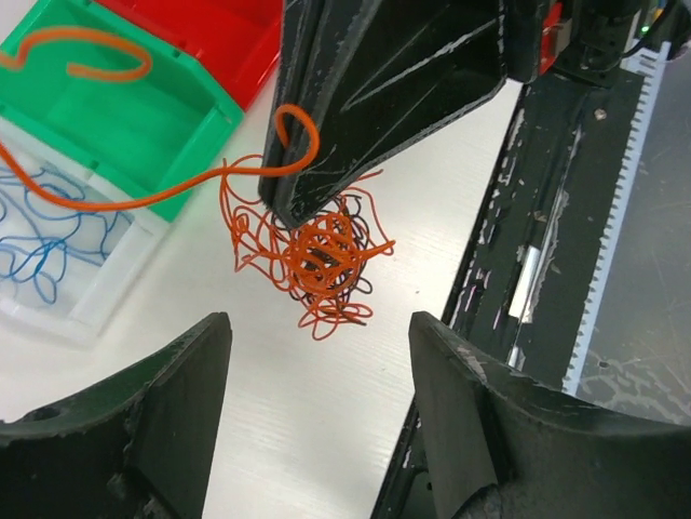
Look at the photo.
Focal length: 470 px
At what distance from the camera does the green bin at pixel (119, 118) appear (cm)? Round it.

43 centimetres.

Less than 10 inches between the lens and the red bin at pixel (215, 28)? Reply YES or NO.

NO.

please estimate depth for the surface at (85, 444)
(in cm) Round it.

6 centimetres.

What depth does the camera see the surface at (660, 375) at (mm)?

437 millimetres.

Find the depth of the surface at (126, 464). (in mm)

68 millimetres.

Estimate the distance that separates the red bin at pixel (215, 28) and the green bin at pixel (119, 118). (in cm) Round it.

13 centimetres.

